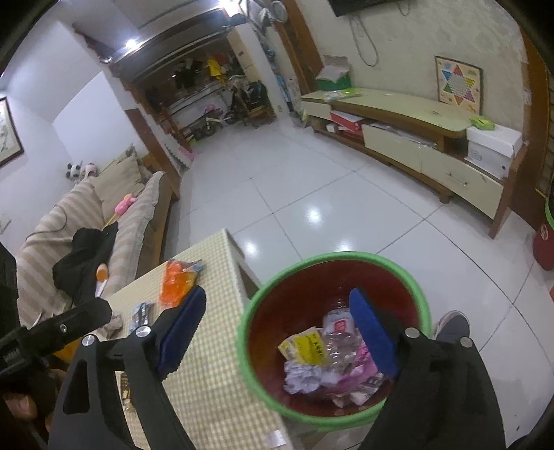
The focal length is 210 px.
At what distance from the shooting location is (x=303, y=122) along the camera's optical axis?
2.163 m

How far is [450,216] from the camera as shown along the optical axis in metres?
0.759

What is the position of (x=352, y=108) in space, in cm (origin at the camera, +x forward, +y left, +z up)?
(115.6, -49.1, 81.2)

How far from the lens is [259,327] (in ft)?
0.961

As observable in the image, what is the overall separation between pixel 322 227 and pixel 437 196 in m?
0.655

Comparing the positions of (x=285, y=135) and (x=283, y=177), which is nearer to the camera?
(x=283, y=177)

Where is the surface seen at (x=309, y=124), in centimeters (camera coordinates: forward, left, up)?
(213.7, -35.5, 120.3)

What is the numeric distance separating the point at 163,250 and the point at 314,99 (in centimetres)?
167.1

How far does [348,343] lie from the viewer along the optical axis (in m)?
0.301

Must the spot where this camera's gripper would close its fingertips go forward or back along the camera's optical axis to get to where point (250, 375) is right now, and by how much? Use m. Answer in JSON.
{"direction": "forward", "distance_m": 0.084}

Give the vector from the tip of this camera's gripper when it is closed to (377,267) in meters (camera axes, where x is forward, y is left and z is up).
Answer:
(0.147, -0.141, -0.012)

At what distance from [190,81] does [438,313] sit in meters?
4.857

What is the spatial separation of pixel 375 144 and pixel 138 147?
2051mm

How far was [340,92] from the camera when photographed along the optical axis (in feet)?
4.115

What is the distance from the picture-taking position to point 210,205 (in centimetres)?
163.4

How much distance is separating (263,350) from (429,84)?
1.496 m

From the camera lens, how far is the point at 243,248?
3.698ft

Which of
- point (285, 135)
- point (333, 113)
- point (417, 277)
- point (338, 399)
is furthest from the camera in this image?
point (285, 135)

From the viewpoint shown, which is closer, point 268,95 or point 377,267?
point 377,267

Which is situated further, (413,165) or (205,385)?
(413,165)

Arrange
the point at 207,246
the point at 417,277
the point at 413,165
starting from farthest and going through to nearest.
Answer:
the point at 413,165 → the point at 417,277 → the point at 207,246

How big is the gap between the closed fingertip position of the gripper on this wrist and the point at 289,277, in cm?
19.2

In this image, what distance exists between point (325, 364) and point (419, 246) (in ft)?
2.272

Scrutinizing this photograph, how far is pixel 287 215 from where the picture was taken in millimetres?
1186

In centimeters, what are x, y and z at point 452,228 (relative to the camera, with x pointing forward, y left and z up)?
(71.5, -78.7, 1.9)

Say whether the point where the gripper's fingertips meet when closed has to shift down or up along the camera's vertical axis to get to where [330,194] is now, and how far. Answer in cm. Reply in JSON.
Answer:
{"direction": "up", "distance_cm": 25.5}

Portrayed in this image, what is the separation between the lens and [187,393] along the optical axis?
0.792 ft
